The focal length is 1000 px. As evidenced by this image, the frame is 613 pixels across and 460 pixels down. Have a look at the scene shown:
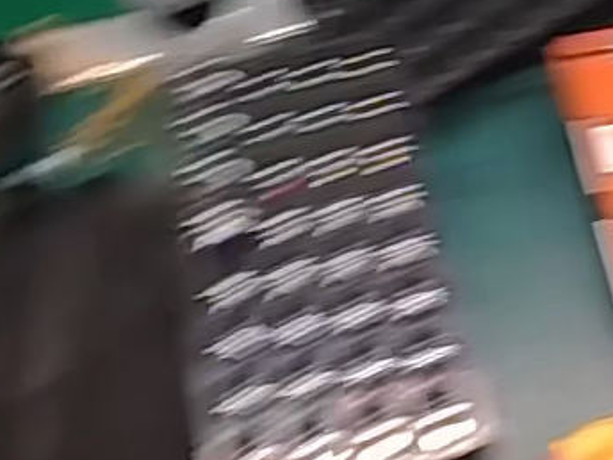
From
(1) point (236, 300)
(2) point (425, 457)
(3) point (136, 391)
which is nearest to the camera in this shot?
(2) point (425, 457)

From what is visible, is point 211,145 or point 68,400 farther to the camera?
point 68,400

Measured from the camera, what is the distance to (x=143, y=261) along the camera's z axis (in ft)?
1.681

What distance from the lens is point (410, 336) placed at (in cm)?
39.0

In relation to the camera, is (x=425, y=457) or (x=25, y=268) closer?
(x=425, y=457)

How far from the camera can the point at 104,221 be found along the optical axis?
52.4cm

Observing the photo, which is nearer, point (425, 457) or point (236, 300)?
point (425, 457)

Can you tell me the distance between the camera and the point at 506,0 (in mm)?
531

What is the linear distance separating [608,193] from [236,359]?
0.214 metres

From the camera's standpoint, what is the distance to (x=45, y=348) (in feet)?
1.662

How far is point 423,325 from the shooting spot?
0.391 meters

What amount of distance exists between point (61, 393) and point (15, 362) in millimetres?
27

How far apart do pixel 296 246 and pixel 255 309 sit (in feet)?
0.106

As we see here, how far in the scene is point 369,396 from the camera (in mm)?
379

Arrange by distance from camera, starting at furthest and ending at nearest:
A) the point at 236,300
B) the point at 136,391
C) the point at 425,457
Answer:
the point at 136,391 → the point at 236,300 → the point at 425,457

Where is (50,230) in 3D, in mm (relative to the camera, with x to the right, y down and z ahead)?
(-127, 0, 528)

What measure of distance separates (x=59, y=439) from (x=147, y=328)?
0.206 feet

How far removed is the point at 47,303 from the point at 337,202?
0.170 metres

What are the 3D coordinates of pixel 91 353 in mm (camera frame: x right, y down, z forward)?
(-101, 59, 503)

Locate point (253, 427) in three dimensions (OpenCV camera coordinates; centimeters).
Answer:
(-1.9, 7.3, 38.2)

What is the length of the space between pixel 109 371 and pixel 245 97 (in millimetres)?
152

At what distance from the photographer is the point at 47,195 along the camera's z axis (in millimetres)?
538

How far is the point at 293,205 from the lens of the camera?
0.428 metres
